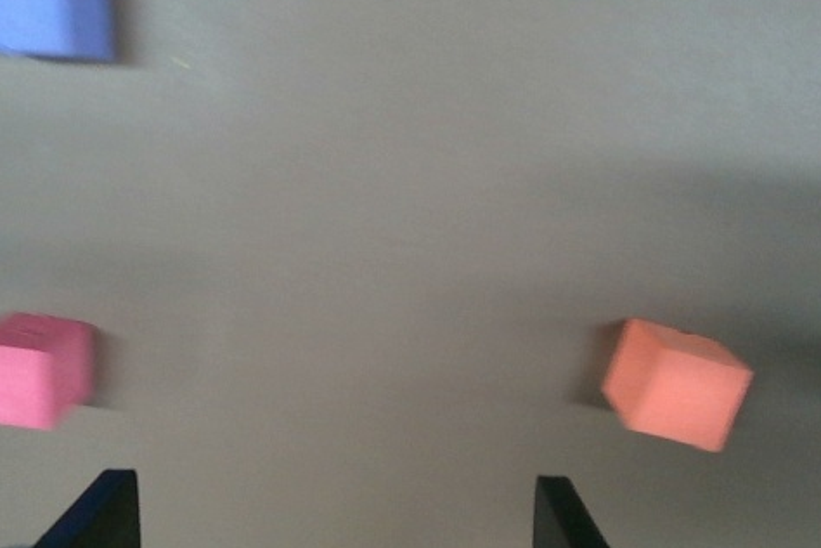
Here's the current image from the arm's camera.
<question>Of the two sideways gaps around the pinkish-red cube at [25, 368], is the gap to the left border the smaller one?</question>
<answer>yes</answer>
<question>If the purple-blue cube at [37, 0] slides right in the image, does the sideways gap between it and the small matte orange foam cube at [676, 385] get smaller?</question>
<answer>yes</answer>
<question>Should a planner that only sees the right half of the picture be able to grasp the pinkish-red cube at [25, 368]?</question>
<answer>no</answer>
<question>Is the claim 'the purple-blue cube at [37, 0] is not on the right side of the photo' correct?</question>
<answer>yes</answer>
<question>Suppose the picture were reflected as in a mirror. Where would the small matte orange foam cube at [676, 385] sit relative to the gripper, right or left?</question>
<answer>left</answer>
